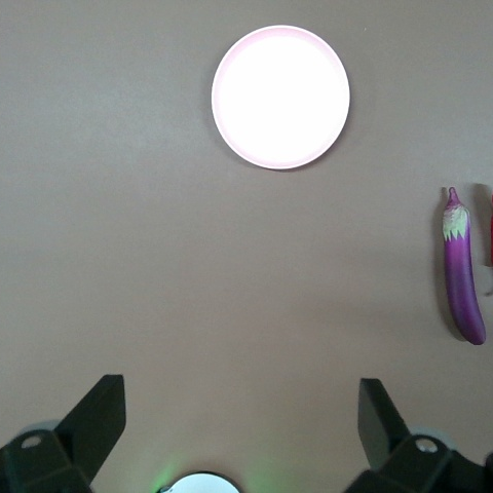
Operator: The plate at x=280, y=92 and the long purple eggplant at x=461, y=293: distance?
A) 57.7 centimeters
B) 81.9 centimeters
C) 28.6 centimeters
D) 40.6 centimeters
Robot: D) 40.6 centimeters
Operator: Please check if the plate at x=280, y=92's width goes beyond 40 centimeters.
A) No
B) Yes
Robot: A) No
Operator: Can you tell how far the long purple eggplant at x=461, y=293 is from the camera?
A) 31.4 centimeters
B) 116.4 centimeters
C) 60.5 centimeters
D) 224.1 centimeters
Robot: C) 60.5 centimeters
